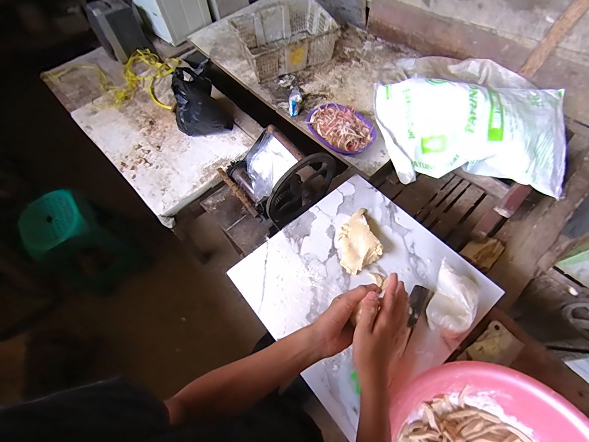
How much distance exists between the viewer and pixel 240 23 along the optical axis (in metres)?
1.442

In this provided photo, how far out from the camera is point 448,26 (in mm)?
1321

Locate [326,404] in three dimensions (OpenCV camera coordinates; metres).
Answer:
(0.067, 0.386, 0.578)

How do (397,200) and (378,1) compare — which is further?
(378,1)

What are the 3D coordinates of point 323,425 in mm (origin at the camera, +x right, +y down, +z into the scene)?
(113, 795, 1065)

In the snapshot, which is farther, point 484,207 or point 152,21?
point 152,21

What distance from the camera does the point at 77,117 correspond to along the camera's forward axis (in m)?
1.392

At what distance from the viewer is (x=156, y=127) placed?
1.352 m

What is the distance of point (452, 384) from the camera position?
534 mm

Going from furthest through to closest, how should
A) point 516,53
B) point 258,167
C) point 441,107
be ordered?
point 516,53 > point 441,107 > point 258,167

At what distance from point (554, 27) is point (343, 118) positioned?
893 mm

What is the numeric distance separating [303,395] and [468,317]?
3.131 ft

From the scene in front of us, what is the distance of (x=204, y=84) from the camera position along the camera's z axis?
1.214 m

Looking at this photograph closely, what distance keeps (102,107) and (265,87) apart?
87.1 cm

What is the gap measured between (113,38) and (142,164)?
0.821 metres

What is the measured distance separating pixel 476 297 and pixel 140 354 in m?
1.626

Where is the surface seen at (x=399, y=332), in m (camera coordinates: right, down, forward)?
(0.176, 0.187, 0.460)

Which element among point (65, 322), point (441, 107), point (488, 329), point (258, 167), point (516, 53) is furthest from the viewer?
point (65, 322)

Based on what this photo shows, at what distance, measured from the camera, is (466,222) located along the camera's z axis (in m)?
1.202

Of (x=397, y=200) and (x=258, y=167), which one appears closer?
(x=258, y=167)

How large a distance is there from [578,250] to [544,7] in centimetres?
98.5

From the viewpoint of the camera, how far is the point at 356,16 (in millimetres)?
1664

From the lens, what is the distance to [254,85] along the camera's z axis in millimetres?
1414
